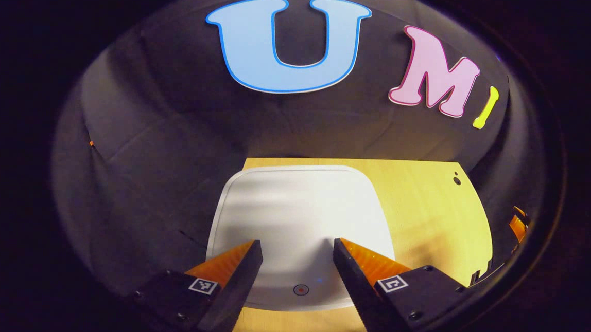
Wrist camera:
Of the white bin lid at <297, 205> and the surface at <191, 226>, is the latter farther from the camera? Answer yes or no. Yes
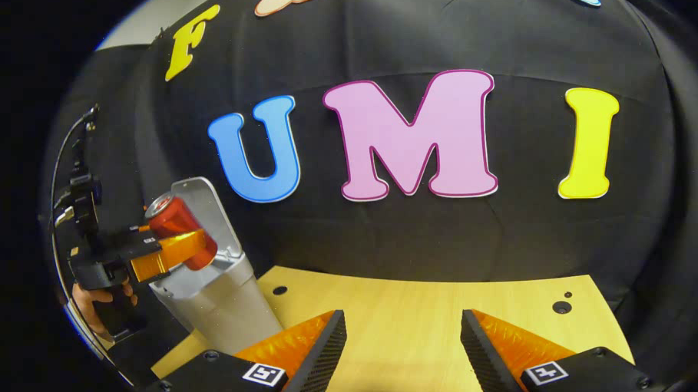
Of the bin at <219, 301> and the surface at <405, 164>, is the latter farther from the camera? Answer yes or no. Yes
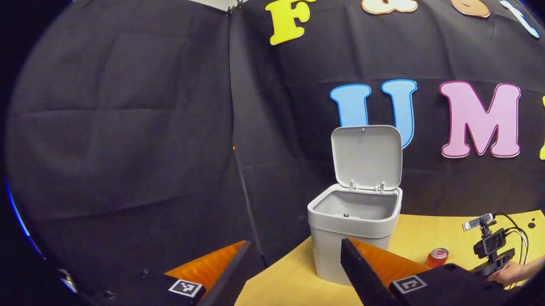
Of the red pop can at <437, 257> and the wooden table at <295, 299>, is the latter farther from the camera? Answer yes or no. Yes
